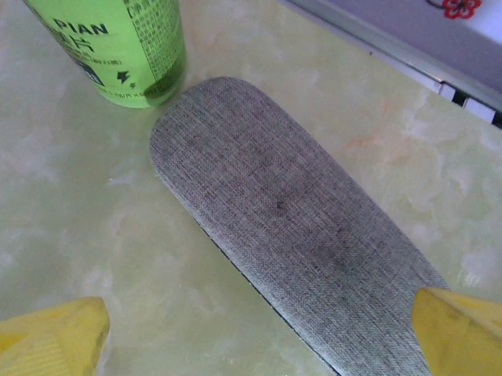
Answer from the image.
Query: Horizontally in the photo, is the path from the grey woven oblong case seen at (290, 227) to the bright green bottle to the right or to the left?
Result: left
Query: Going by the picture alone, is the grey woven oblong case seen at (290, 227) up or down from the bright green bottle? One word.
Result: down
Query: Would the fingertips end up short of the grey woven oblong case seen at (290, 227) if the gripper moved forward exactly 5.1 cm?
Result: No
